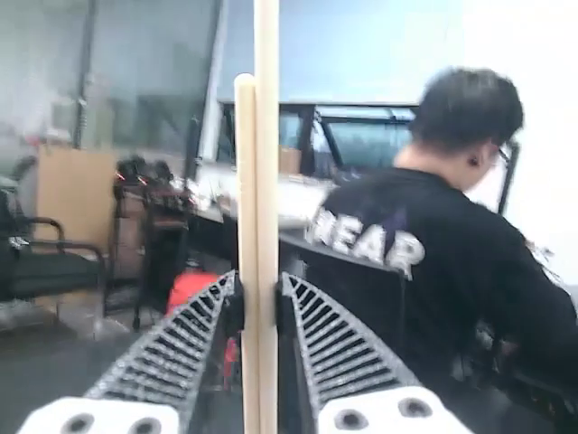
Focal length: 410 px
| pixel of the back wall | <361, 46> |
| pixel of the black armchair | <45, 272> |
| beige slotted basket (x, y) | Not visible. |
